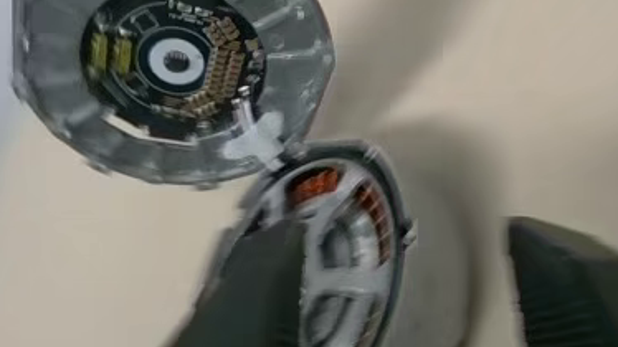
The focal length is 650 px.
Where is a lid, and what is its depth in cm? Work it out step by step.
Location: (174, 45)
Opposite edges: (14, 47), (331, 47)
Apparent size = 331 - 14 = 317 px
Actual size ≈ 8.8 cm
Distance from the camera = focal length * actual size / apparent size = 650 * 8.8 / 317 = 18.0 cm
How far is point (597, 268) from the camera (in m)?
0.07
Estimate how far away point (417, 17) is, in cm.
22.1
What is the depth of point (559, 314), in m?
0.08
